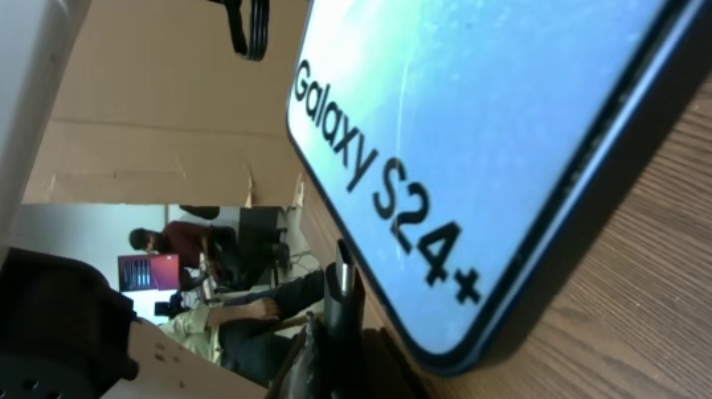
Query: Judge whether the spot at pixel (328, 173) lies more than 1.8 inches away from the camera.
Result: Yes
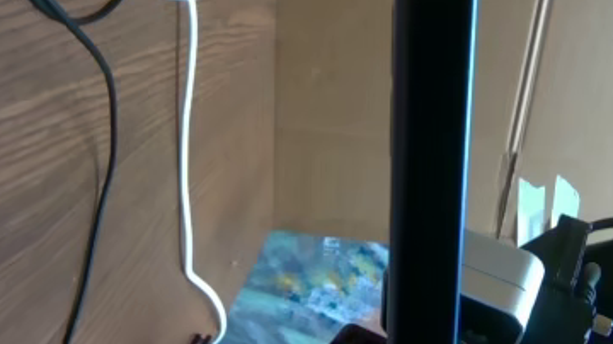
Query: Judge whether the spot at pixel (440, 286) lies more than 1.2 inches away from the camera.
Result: Yes
